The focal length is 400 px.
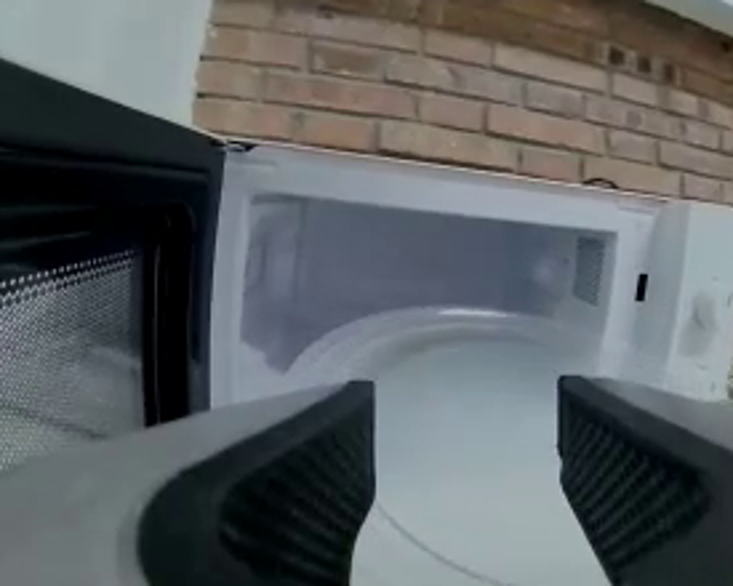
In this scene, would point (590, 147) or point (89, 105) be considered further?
point (590, 147)

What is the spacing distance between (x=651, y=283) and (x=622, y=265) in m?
0.03

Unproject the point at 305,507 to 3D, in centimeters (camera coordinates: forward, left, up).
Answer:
(7.3, 1.2, -3.8)

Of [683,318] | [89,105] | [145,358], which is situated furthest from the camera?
[683,318]

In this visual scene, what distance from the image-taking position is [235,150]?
0.25 metres

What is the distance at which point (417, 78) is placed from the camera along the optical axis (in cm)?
56.8

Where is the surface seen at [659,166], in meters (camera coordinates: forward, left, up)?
(0.601, -0.550, 0.218)

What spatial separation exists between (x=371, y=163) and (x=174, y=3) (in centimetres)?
45.7

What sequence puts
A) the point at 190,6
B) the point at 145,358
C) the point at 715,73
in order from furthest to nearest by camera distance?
the point at 715,73
the point at 190,6
the point at 145,358

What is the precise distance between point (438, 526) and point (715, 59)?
0.97 metres

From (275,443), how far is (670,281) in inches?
12.22

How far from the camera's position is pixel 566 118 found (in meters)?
0.58

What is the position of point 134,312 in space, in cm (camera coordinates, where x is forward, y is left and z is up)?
(20.6, 11.9, -1.4)

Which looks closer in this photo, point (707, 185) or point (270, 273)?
point (270, 273)

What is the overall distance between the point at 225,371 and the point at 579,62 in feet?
2.30

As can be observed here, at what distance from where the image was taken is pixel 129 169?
6.01 inches

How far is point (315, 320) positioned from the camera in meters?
0.56

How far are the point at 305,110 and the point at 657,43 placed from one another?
687mm

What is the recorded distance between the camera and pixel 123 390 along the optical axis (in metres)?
0.21

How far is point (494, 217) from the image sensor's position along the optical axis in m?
0.27

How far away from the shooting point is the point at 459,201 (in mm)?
264

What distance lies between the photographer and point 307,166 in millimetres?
258

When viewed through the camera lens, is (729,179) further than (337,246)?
Yes
